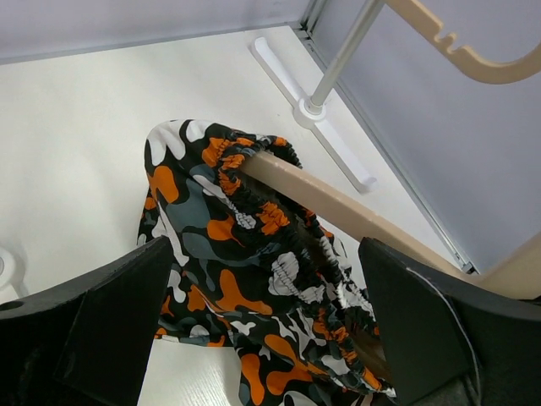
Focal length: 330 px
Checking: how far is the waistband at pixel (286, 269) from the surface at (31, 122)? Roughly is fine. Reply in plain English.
The actual distance between the waistband at pixel (286, 269) and the surface at (31, 122) is close to 47 centimeters.
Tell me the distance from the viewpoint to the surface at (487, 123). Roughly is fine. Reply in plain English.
The surface at (487, 123) is at a depth of 54 centimeters.
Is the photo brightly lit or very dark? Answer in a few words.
Fairly brightly lit
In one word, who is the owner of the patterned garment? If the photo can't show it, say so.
Can't tell
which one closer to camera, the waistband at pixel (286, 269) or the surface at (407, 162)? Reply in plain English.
When the waistband at pixel (286, 269) and the surface at (407, 162) are compared by distance to the camera, the closer is the waistband at pixel (286, 269).
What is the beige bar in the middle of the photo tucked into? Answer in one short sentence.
The beige bar is tucked into the opening of the camouflage-patterned fabric.
